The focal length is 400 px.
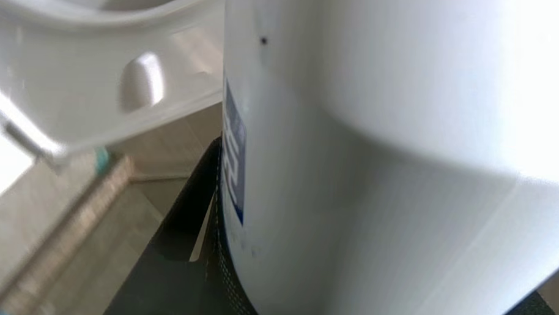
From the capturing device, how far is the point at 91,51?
0.254 m

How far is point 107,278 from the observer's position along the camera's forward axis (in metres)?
0.834

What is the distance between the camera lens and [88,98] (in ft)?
0.936

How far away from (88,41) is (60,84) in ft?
0.168

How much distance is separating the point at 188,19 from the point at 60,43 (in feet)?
0.301

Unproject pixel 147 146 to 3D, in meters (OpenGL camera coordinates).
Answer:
(-0.267, 0.022, -0.801)

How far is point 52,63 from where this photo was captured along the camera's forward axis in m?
0.266

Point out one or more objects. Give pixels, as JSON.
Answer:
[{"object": "white bottle", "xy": [410, 165]}]

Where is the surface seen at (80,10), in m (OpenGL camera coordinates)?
(-0.126, 0.093, -0.252)

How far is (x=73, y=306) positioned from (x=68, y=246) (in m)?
0.118

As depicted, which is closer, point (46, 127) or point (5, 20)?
point (5, 20)

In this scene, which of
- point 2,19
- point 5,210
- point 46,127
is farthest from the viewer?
point 5,210

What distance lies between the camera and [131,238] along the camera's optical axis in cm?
89.5

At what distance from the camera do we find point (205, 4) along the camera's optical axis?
21.9cm

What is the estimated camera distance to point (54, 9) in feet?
0.810

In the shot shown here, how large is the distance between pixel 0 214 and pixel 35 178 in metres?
0.096

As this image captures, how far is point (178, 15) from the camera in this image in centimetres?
22.5

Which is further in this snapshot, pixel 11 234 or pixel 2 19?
pixel 11 234
